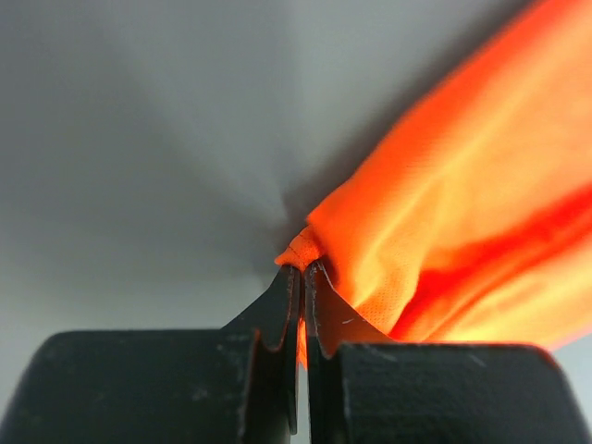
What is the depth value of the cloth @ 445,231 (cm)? About 13.8 cm from the camera.
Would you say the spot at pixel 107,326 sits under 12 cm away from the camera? no
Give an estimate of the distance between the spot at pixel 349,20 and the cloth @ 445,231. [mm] Just about 82 mm.
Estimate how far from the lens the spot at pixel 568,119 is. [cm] Estimated at 12.3 cm.
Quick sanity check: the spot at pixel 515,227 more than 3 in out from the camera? yes
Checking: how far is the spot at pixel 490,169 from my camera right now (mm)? It's roughly 129 mm from the lens.
